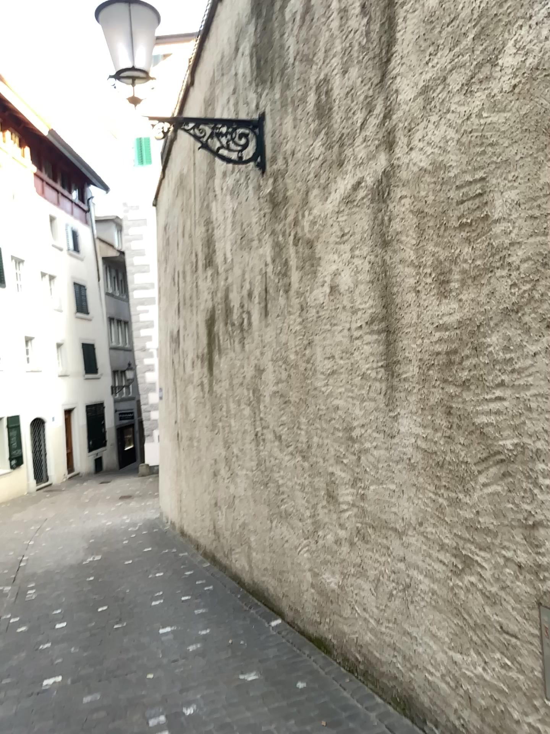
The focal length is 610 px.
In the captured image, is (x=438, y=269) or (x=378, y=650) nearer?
(x=438, y=269)

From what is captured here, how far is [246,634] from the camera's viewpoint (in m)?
4.35

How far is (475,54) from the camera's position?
208 cm

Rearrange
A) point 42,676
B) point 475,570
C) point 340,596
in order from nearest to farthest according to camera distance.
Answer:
point 475,570 → point 340,596 → point 42,676

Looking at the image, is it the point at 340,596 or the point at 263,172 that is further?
the point at 263,172

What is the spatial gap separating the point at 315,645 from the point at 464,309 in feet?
9.08

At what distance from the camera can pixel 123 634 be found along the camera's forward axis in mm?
4688

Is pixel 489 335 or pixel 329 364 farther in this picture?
pixel 329 364

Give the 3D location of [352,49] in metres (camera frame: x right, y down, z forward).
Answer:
(0.40, -1.56, 3.07)

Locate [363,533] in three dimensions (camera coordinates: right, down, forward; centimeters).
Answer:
(46, 89, 310)

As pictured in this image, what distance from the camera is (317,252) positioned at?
354 centimetres

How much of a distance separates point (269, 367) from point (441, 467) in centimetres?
245

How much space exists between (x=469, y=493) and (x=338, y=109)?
212 centimetres

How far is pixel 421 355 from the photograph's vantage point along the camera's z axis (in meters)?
2.47

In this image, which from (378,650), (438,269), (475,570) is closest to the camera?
(475,570)

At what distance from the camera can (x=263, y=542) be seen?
499 cm

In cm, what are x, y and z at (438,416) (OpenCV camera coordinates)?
(64, 22, 237)

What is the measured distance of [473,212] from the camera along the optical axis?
2.11 meters

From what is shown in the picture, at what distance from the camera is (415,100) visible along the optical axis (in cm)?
247

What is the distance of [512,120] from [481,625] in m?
1.70

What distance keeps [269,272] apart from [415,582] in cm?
261

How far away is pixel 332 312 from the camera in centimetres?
336

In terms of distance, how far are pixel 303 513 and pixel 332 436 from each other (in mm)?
809
